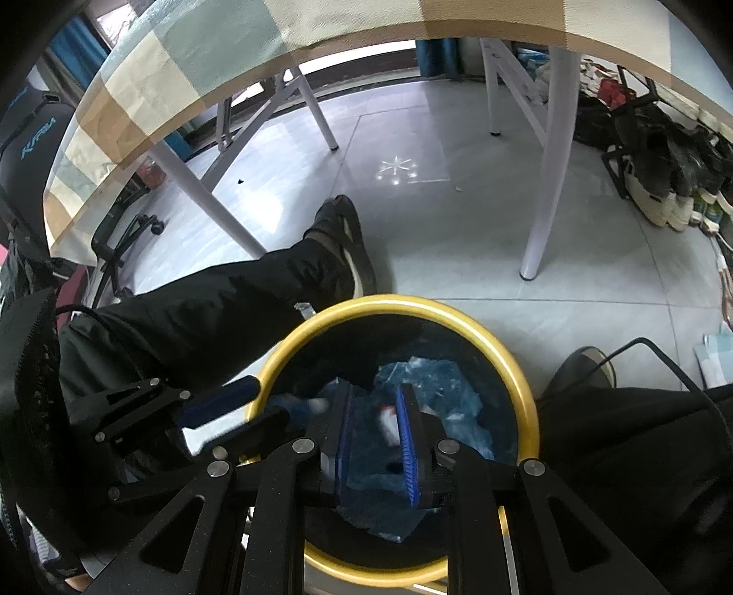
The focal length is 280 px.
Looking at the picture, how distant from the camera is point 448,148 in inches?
25.44

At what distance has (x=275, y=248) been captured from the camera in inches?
26.05

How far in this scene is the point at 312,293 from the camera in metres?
0.41

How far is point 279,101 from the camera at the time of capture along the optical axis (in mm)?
480

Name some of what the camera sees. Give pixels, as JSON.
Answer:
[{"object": "red-and-white wrapper", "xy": [390, 419]}]

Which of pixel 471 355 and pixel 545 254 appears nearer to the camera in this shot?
pixel 471 355

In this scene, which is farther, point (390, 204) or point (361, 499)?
point (390, 204)

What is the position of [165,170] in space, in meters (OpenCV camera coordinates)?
(-0.308, -0.217, 0.286)

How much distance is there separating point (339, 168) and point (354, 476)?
763 millimetres

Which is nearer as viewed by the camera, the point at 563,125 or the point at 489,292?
the point at 563,125

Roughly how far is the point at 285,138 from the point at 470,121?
0.73 m

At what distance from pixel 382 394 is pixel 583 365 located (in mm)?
295

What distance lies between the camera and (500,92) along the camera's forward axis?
73.5cm

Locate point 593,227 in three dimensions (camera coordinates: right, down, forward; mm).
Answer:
(462, -193, 443)

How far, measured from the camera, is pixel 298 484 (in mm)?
64

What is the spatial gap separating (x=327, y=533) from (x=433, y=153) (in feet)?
2.64

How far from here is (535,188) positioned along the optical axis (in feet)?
1.71

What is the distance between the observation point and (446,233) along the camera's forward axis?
1.760 feet
